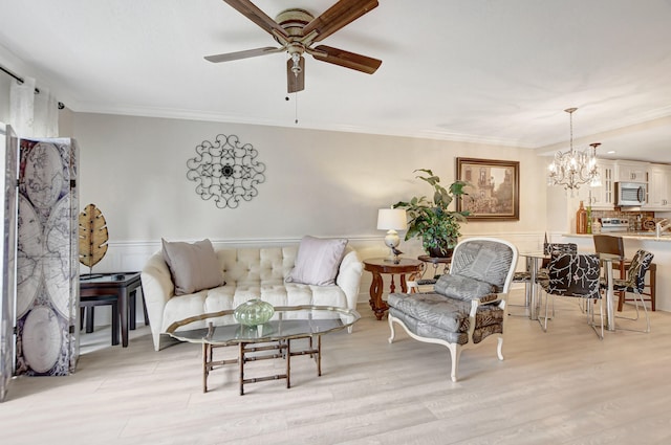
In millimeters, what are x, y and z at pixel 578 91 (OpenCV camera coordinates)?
(2279, -1231, 3059)

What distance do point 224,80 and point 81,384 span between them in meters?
2.59

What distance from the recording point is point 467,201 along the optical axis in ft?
15.8

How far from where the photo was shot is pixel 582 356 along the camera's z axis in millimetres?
2723

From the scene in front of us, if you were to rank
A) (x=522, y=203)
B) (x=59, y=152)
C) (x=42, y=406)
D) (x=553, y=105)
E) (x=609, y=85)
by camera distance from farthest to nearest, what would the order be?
1. (x=522, y=203)
2. (x=553, y=105)
3. (x=609, y=85)
4. (x=59, y=152)
5. (x=42, y=406)

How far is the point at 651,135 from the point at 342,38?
4.21m

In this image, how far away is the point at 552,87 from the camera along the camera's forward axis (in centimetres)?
298

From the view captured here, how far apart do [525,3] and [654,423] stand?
2479 millimetres

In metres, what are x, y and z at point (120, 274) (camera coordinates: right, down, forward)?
(-2.17, 0.53, 3.28)

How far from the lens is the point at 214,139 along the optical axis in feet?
12.6

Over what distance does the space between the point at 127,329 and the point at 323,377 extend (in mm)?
1838

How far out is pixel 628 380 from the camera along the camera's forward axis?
7.59ft

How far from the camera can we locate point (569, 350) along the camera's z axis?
2.86 m

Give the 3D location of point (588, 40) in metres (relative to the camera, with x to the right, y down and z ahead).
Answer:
(1.71, -1.23, 2.20)

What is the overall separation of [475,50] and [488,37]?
180 millimetres

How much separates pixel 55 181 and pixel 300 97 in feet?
7.11

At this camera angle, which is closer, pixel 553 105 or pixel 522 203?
pixel 553 105

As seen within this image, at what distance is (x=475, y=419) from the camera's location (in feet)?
6.16

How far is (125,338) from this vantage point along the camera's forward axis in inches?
114

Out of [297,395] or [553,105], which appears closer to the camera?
[297,395]

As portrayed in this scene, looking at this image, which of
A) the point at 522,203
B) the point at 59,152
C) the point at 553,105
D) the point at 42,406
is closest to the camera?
the point at 42,406

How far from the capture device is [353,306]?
3176 millimetres
